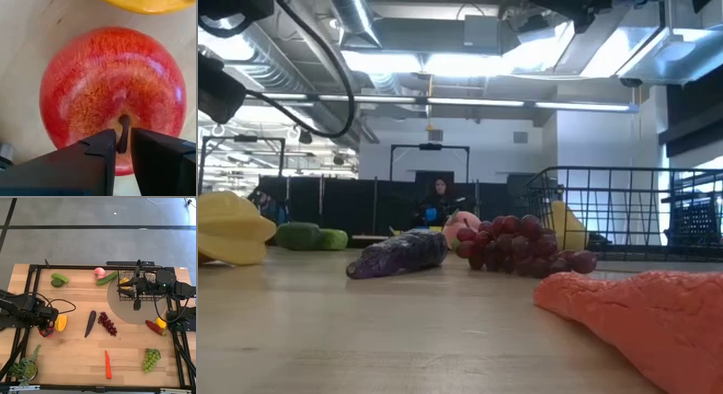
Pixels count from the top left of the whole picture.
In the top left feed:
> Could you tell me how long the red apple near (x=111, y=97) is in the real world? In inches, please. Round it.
~3 inches
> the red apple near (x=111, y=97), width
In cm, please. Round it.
~5 centimetres
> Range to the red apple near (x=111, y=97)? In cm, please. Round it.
~11 centimetres
